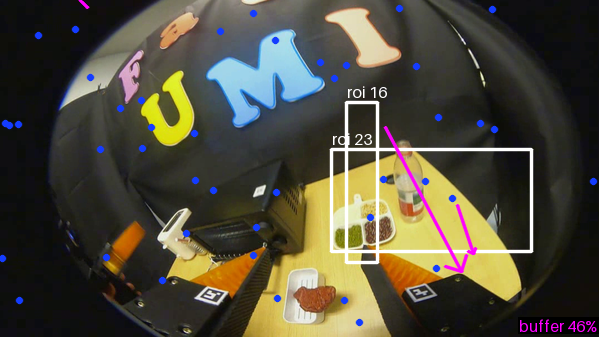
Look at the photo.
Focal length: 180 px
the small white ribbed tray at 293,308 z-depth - 261 mm
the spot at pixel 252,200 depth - 400 mm
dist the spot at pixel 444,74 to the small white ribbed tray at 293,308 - 857 mm
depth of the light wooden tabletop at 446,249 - 233 mm
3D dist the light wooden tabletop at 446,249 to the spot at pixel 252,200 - 450 mm
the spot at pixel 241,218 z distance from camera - 366 mm
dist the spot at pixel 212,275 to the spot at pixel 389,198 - 471 mm
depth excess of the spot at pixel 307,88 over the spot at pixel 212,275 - 417 mm
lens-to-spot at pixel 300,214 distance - 502 mm
